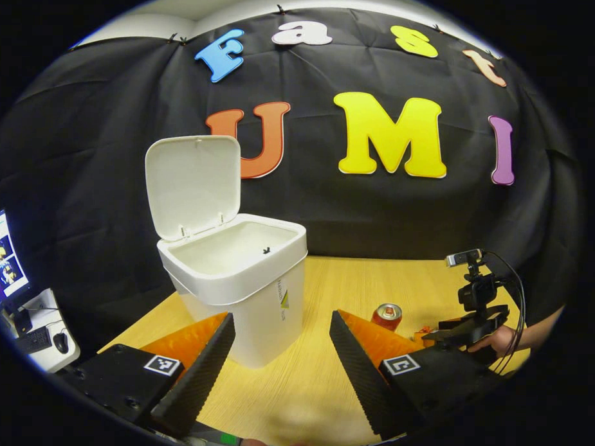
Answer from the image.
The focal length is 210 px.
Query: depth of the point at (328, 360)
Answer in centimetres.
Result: 31.3
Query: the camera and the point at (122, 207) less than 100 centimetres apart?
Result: yes
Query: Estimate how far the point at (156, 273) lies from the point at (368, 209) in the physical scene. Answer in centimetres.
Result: 89.5
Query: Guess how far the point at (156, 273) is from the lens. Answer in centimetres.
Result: 72.5
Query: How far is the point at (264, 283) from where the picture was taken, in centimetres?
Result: 23.4
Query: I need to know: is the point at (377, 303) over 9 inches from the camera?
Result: yes
